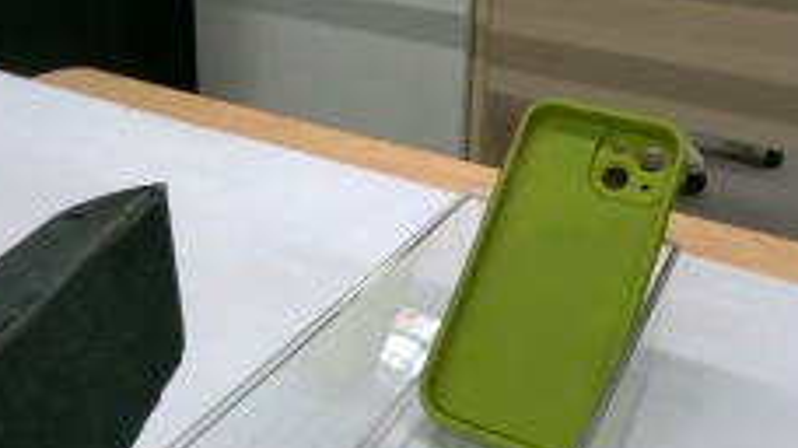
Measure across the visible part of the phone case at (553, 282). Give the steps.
Real size ≈ 15.2 cm
Edges: (493, 442), (619, 112)
Size in pixels = √((619 - 493)² + (442 - 112)²) = 353 px
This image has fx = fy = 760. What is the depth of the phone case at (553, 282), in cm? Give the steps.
Distance from the camera = focal length × real size / size in pixels = 760 × 15.2 / 353 = 32.7 cm
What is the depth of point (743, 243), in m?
0.513
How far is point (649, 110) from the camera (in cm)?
153.4
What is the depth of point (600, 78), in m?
1.555
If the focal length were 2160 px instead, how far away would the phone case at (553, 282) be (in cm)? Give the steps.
Distance from the camera = focal length × real size / size in pixels = 2160 × 15.2 / 353 = 93.0 cm
